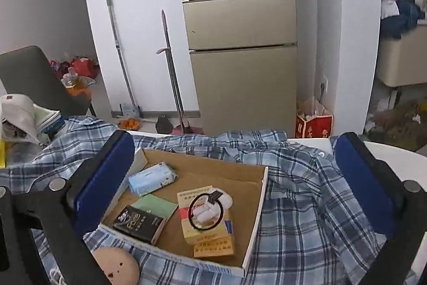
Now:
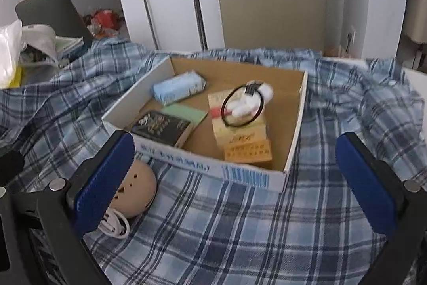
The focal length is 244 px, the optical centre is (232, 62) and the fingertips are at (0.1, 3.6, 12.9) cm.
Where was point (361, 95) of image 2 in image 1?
[318, 187]
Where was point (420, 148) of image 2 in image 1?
[368, 237]
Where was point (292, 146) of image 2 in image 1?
[250, 243]
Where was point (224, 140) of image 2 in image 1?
[192, 239]
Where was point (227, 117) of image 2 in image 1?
[194, 219]
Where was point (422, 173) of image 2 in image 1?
[368, 259]
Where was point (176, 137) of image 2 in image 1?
[152, 233]
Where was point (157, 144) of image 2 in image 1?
[136, 241]
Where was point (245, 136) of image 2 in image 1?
[210, 236]
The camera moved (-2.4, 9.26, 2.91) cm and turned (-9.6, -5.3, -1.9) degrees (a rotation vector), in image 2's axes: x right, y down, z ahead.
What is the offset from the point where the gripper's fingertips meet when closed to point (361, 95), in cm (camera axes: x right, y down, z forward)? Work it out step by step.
Same point in image 1: (318, 187)
Lens distortion: too large to triangulate
Depth by eye ≈ 30.1 cm
Right of the camera ≈ 17.8 cm
Down from the camera ≈ 4.5 cm
Offset = (right, down, depth) − fingertips = (17.8, 4.5, 30.1) − (0.1, 3.6, 12.9) = (17.7, 0.9, 17.2) cm
Between the fingers? no
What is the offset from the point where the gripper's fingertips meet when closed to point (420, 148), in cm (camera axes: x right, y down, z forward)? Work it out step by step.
Same point in image 1: (368, 237)
Lens distortion: too large to triangulate
Depth by eye ≈ 20.3 cm
Right of the camera ≈ 21.3 cm
Down from the camera ≈ 9.7 cm
Offset = (right, down, depth) − fingertips = (21.3, 9.7, 20.3) − (0.1, 3.6, 12.9) = (21.2, 6.1, 7.4) cm
Between the fingers? no
